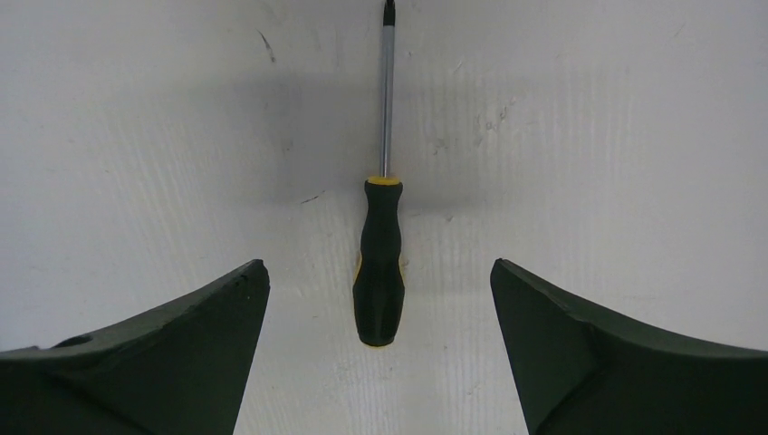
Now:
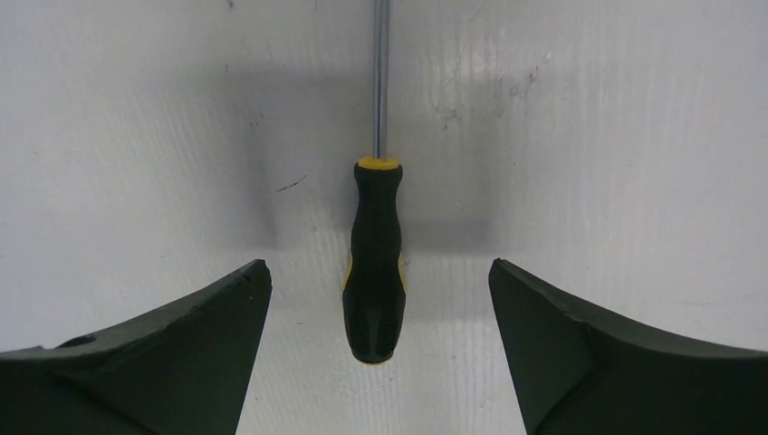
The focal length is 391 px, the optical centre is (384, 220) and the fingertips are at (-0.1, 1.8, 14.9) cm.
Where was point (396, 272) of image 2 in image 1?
[397, 270]
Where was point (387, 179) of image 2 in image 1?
[390, 193]
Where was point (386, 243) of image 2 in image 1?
[389, 244]
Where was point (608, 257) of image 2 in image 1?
[569, 259]
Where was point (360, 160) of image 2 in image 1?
[369, 178]
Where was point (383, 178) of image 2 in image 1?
[387, 191]
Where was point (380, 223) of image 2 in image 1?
[385, 228]
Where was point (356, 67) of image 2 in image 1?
[366, 108]
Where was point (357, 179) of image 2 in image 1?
[366, 193]
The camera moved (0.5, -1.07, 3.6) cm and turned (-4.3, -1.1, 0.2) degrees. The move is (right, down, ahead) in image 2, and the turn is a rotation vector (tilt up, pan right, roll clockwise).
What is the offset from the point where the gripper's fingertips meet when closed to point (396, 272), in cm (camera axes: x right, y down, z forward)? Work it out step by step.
In image 1: (397, 270)
Lens distortion: small
With the camera's turn undone = (397, 270) rotated by (4.3, 1.1, -0.2) degrees = (405, 240)
Parallax in y = 240 - 272 = -32 px
Pixels from centre = 240 - 220 = 20 px
Depth = (focal length * move down - pixels from centre * move ahead) / parallax = (391 * (-1.07) - 20 * 3.6) / (-32) = (-418.37 - 72) / (-32) = -490.37 / (-32) = 15.3 cm
Right of the camera = (x - centre x) * depth / focal length = (396 - 384) * 15.3 / 391 = 0.5 cm
Down from the camera = (y - centre y) * depth / focal length = (272 - 220) * 15.3 / 391 = 2.0 cm
From the fingertips = (right, down, depth) - fingertips = (0.5, 2.0, 15.3) - (-0.1, 1.8, 14.9) = (0.6, 0.2, 0.4) cm
Is that point where the fingertips would close? yes
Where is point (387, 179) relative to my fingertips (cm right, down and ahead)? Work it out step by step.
In image 1: (390, 193)
Lens distortion: small
With the camera's turn undone = (390, 193) rotated by (4.3, 1.1, -0.2) degrees = (397, 163)
Parallax in y = 163 - 179 = -16 px
Pixels from centre = 163 - 220 = -57 px
Depth = (focal length * move down - pixels from centre * move ahead) / parallax = (391 * (-1.07) - (-57) * 3.6) / (-16) = (-418.37 - (-205.2)) / (-16) = -213.17 / (-16) = 13.3 cm
Right of the camera = (x - centre x) * depth / focal length = (387 - 384) * 13.3 / 391 = 0.1 cm
Down from the camera = (y - centre y) * depth / focal length = (179 - 220) * 13.3 / 391 = -1.4 cm
From the fingertips = (right, down, depth) - fingertips = (0.1, -1.4, 13.3) - (-0.1, 1.8, 14.9) = (0.2, -3.2, -1.6) cm
Is that point where the fingertips would close? no
